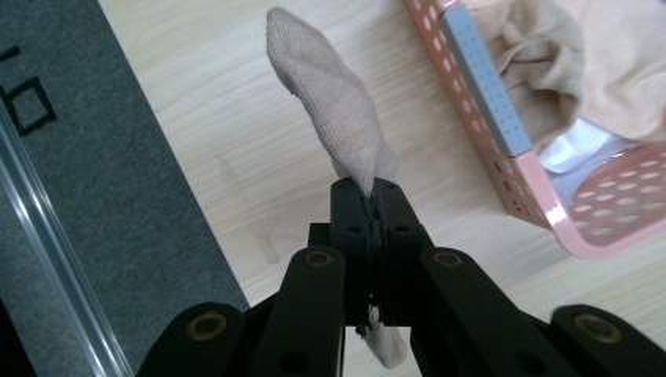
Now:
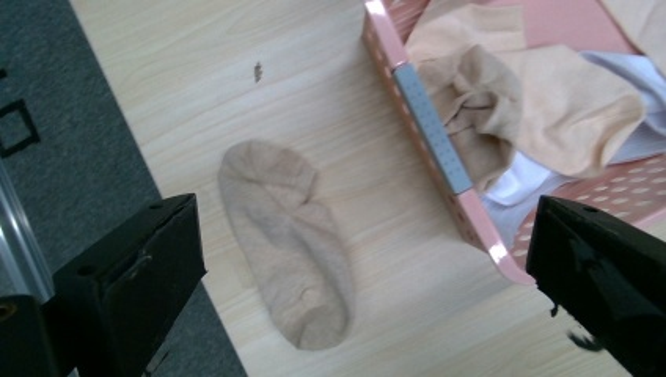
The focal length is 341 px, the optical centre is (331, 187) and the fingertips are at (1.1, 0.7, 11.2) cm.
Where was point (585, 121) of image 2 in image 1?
[656, 75]
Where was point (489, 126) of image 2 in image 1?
[549, 79]
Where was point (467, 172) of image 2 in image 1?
[526, 131]
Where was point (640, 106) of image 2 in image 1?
out of view
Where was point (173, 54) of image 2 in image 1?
[188, 9]
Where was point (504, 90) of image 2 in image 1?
[566, 38]
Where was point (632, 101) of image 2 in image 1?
out of view
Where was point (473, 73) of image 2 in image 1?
[527, 21]
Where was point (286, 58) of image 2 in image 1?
[312, 12]
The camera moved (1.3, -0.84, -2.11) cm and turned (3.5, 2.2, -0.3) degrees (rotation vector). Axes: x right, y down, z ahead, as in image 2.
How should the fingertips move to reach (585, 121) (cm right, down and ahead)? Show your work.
In image 1: (656, 75)
Lens distortion: small
Without the rotation = (656, 75) rotated by (-3.5, -2.2, 0.3) degrees = (627, 103)
Shift in x = 627 - 585 = 42 px
Pixels from centre = 627 - 331 = 296 px
Depth = (focal length * move right - pixels from centre * move ahead) / shift = (341 * 1.3 - 296 * (-2.11)) / 42 = (443.3 - (-624.56)) / 42 = 1067.86 / 42 = 25.4 cm
Right of the camera ≈ 19.1 cm
Down from the camera ≈ -5.0 cm
From the fingertips = (right, down, depth) - fingertips = (19.1, -5.0, 25.4) - (1.1, 0.7, 11.2) = (18.0, -5.7, 14.2) cm
Between the fingers? no
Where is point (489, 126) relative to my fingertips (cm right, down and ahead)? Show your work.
In image 1: (549, 79)
Lens distortion: small
Without the rotation = (549, 79) rotated by (-3.5, -2.2, 0.3) degrees = (528, 105)
Shift in x = 528 - 489 = 39 px
Pixels from centre = 528 - 331 = 197 px
Depth = (focal length * move right - pixels from centre * move ahead) / shift = (341 * 1.3 - 197 * (-2.11)) / 39 = (443.3 - (-415.67)) / 39 = 858.97 / 39 = 22.0 cm
Right of the camera = (x - centre x) * depth / focal length = (489 - 331) * 22.0 / 341 = 10.2 cm
Down from the camera = (y - centre y) * depth / focal length = (126 - 187) * 22.0 / 341 = -3.9 cm
From the fingertips = (right, down, depth) - fingertips = (10.2, -3.9, 22.0) - (1.1, 0.7, 11.2) = (9.1, -4.6, 10.8) cm
Between the fingers? no
